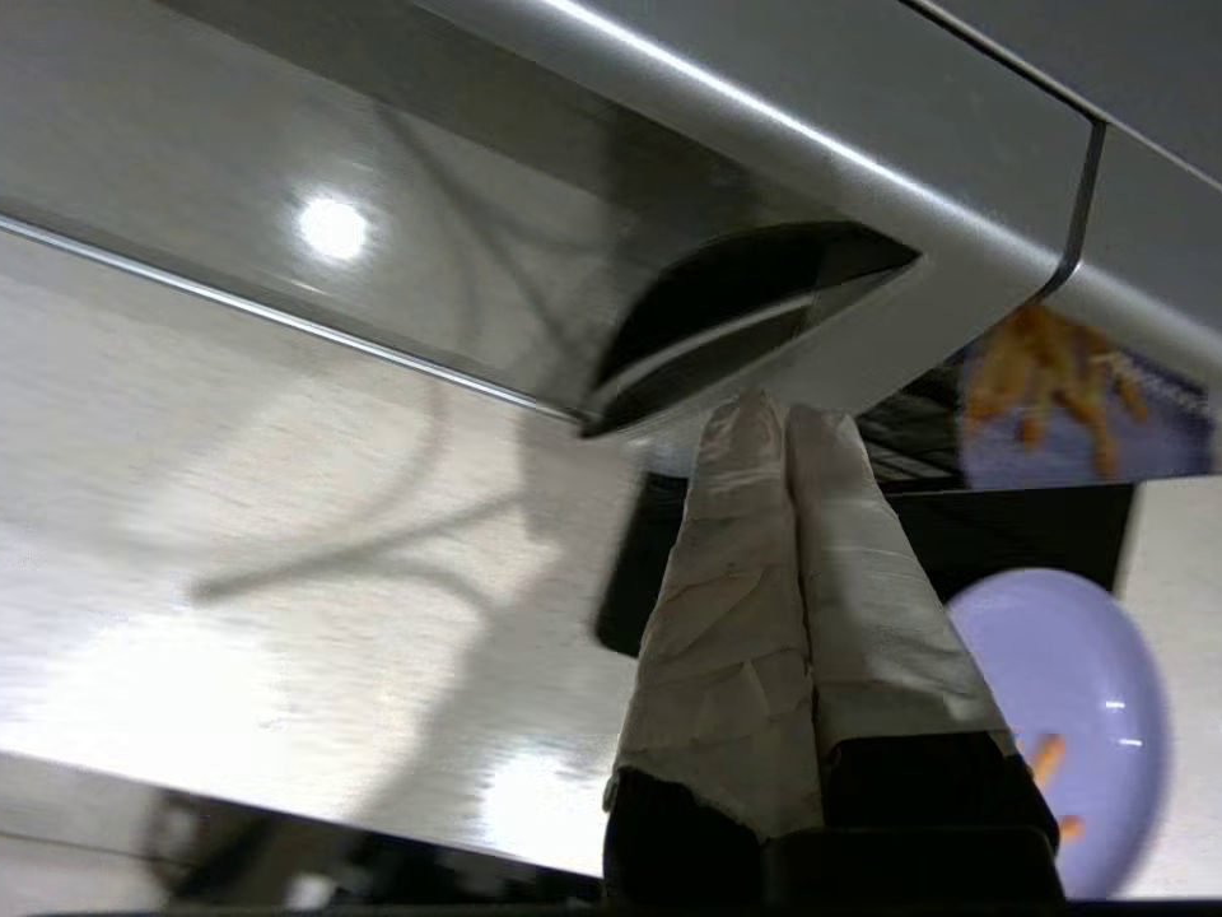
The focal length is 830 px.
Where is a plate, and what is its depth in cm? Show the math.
Pixel: (1046, 632)
Endpoints: (1022, 570), (1141, 851)
Apparent span = √((1141 - 1022)² + (851 - 570)²) = 305 px
Actual span ≈ 17.4 cm
Distance = focal length · actual span / apparent span = 830 · 17.4 / 305 = 47.4 cm
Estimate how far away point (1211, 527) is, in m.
0.579
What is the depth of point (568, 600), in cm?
38.4
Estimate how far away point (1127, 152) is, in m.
0.138
